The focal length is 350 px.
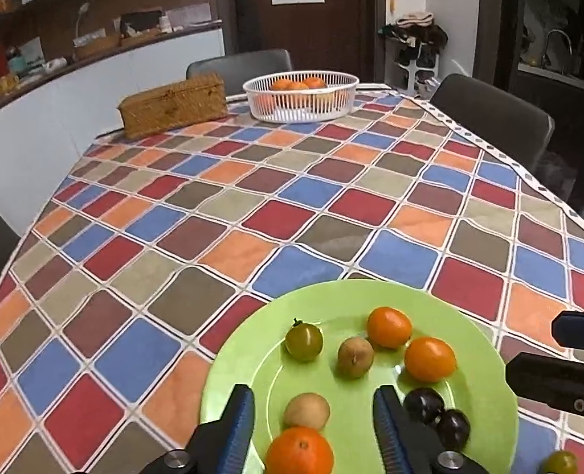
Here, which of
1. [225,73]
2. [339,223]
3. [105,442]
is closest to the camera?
[105,442]

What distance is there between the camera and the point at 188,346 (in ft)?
0.901

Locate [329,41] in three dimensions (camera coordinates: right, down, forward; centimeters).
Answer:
(21.6, -130.5, 205.2)

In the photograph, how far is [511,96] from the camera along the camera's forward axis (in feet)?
1.893

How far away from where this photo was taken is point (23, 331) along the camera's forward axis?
307mm

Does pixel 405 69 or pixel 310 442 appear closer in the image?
pixel 310 442

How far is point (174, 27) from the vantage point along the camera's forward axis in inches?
63.24

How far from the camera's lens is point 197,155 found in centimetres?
61.5

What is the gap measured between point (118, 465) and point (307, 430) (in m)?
0.147

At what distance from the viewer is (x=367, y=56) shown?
2092mm

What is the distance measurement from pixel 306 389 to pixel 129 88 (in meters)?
1.821

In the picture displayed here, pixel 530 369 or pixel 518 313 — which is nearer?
pixel 530 369

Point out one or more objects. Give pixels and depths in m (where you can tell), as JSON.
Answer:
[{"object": "woven box", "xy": [172, 104], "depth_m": 0.747}, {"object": "white mesh basket", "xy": [301, 98]}]

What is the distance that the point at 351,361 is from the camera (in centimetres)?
22.6

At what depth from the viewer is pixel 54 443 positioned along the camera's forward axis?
201 millimetres

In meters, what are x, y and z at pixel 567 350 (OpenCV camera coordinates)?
(0.249, 0.089, 0.232)

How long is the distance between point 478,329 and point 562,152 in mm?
2474

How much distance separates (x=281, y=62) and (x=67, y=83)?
3.871 feet
